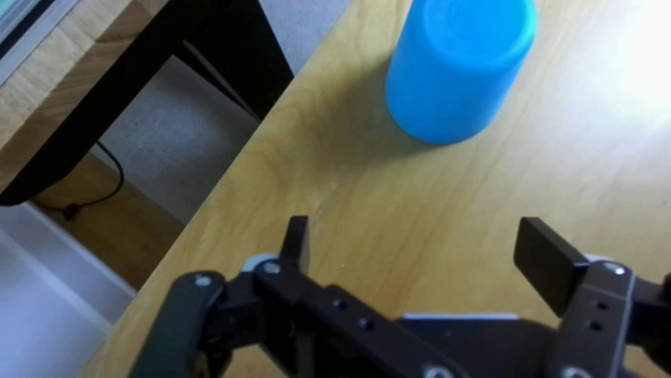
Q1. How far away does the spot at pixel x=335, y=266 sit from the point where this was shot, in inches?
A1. 9.6 inches.

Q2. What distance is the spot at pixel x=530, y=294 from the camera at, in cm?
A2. 23.2 centimeters.

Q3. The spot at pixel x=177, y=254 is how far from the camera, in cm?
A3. 25.4 centimeters.

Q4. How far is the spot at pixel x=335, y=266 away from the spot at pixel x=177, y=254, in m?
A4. 0.105 meters.

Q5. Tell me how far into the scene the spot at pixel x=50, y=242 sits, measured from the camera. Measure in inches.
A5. 39.9 inches.

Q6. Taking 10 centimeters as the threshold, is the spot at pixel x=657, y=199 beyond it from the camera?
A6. Yes.

